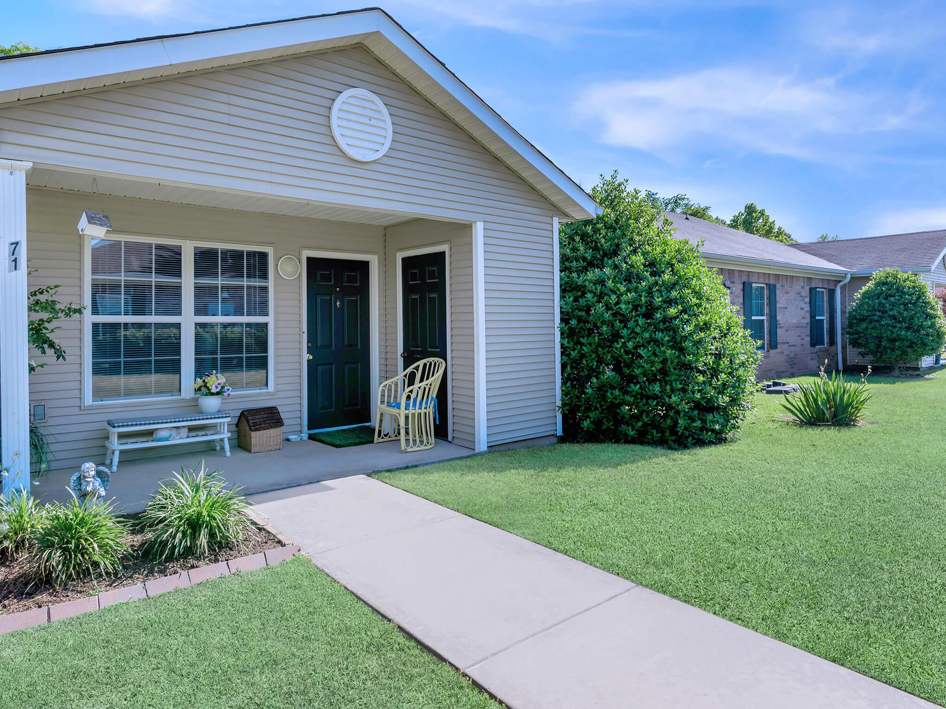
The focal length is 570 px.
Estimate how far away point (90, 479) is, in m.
3.428
